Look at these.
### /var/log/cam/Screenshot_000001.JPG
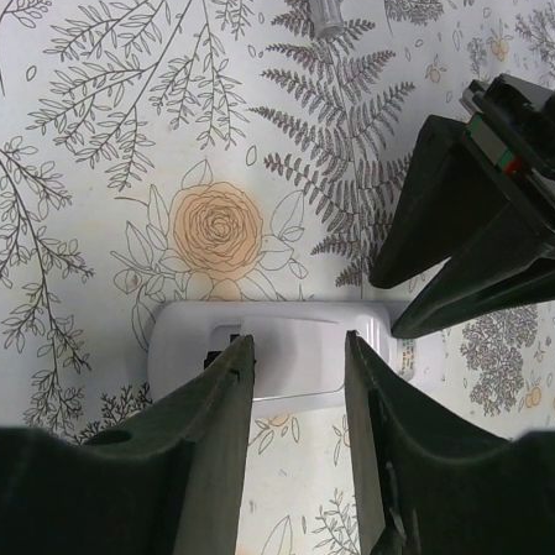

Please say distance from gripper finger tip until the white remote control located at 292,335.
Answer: 1.9 inches
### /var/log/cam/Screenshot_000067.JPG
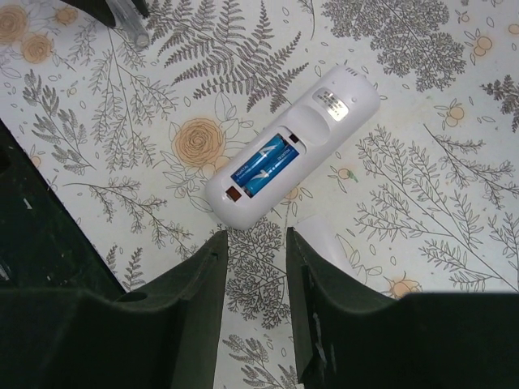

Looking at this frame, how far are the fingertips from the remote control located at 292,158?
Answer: 3.4 inches
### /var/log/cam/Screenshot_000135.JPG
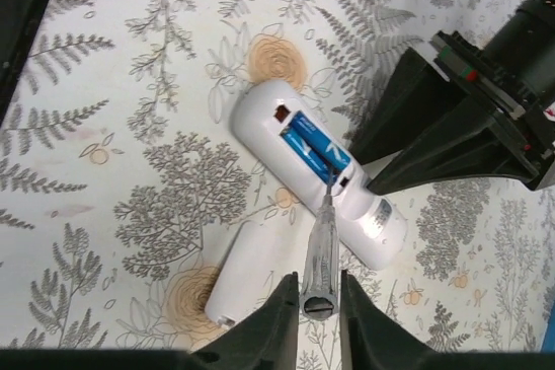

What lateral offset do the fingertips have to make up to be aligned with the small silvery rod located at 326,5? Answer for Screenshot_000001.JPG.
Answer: 0.4 inches to the right
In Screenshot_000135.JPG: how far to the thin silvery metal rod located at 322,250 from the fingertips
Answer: 0.5 inches
